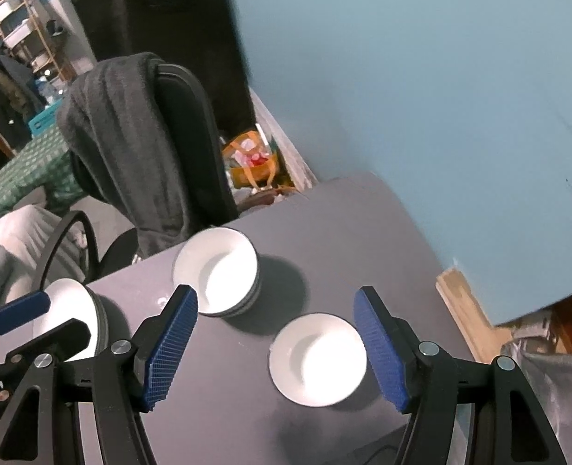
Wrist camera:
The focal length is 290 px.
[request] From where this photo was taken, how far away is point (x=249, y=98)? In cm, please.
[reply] 107.0 cm
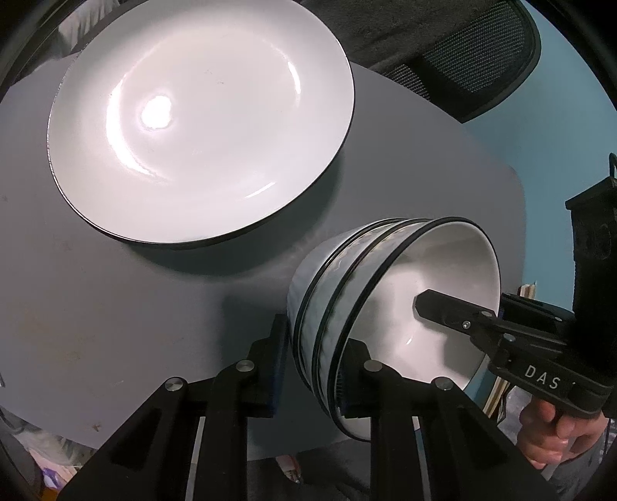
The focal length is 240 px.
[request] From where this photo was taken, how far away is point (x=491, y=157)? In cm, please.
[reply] 26.6 cm
